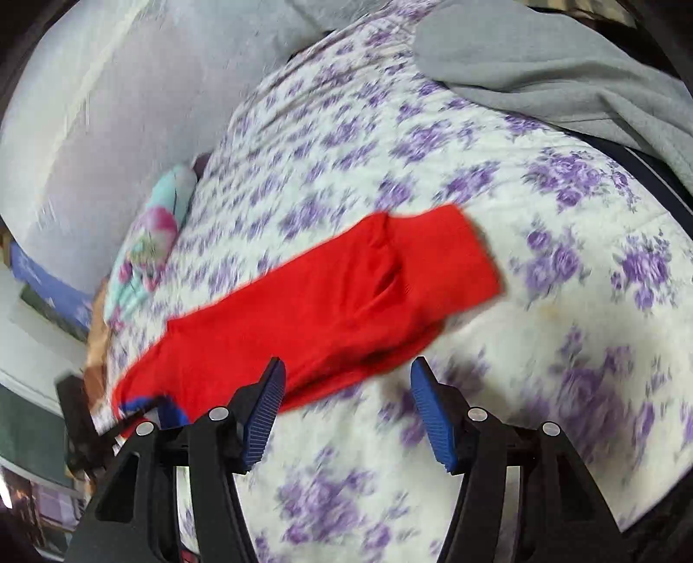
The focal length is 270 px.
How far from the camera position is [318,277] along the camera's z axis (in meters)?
0.205

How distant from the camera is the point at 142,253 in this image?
1.583ft

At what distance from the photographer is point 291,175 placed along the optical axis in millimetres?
374

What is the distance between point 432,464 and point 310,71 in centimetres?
73.1

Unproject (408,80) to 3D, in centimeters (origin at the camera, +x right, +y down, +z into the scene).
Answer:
(10.3, -36.4, 33.7)

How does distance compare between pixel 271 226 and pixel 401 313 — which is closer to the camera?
pixel 401 313

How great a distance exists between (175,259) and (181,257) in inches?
1.32

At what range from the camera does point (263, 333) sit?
0.773 ft

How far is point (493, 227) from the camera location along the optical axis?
0.529 feet

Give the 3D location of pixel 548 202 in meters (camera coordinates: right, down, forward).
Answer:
(0.141, -0.066, 0.141)

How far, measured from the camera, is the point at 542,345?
11.4 centimetres

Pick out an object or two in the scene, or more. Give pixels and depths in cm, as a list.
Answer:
- bedspread [563,347]: 10.5 cm

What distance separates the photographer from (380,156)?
0.275m

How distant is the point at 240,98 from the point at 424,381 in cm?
82.3

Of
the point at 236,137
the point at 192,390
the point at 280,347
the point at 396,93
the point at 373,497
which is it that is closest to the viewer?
the point at 373,497

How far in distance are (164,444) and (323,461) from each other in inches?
4.63

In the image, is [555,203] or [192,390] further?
[192,390]

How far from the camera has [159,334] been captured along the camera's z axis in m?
0.405
